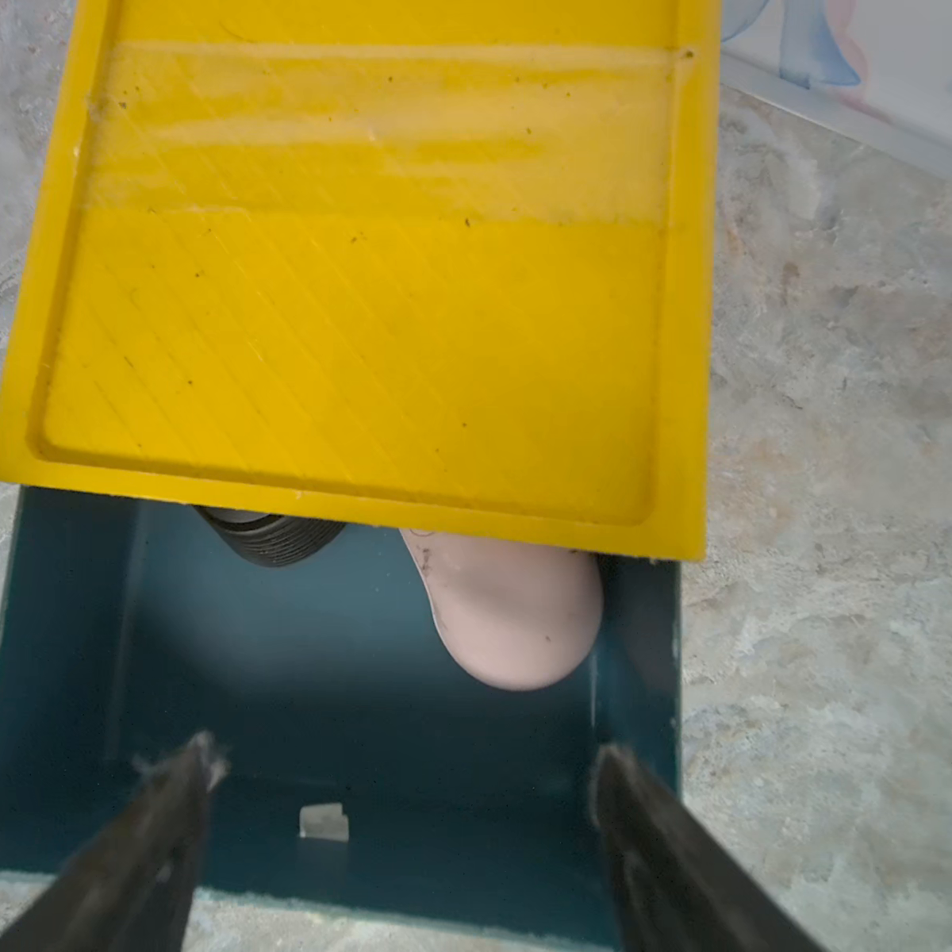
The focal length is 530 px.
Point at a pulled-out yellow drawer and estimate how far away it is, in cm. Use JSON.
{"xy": [365, 295], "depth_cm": 14.7}
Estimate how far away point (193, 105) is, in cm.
15.6
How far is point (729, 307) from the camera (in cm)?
36.6
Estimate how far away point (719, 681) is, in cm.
33.4
